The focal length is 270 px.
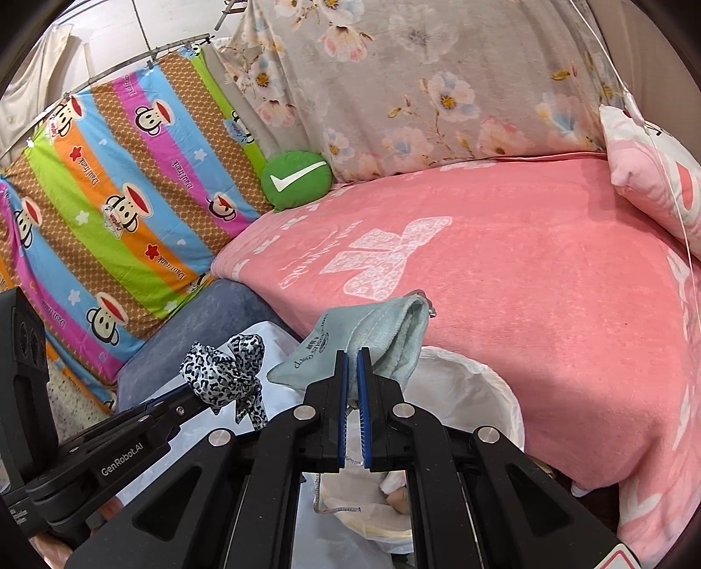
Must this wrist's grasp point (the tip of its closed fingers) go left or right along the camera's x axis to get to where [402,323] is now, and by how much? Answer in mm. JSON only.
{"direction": "right", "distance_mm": 24}

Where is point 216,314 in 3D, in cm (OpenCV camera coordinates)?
(-46.7, 6.8, 85.1)

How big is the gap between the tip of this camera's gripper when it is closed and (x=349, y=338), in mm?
18

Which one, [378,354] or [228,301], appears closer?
[378,354]

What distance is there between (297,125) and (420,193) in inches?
30.56

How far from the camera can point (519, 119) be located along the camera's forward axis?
0.54 metres

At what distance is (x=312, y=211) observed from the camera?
104.1 centimetres

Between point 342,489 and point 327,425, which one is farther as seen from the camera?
point 342,489

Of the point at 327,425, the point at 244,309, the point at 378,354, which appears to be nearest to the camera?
the point at 327,425

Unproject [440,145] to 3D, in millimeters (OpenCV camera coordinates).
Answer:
(300, -508, 791)

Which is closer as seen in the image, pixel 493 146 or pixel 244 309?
pixel 493 146

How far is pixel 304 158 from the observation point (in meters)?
1.20

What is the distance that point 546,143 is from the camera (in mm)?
535

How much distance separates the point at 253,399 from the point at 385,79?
95.3cm

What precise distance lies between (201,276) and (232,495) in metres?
1.26

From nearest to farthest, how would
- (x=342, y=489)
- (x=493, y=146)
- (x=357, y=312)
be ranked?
(x=357, y=312) < (x=342, y=489) < (x=493, y=146)

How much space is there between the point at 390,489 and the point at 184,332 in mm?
890

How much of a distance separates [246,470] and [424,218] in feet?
2.00

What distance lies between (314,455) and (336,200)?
3.388 ft

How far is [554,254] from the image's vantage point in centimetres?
32.7

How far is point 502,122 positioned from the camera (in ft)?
1.90

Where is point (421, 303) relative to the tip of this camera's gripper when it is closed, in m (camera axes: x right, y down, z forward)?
(0.035, -0.032, 0.009)

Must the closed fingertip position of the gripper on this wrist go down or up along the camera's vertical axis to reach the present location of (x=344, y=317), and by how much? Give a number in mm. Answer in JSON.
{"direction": "up", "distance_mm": 24}

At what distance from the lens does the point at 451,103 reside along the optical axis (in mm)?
635

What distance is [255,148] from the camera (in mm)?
1172

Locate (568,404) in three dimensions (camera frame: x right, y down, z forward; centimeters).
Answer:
(23.8, 12.1, 21.0)

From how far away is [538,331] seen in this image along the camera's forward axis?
263mm
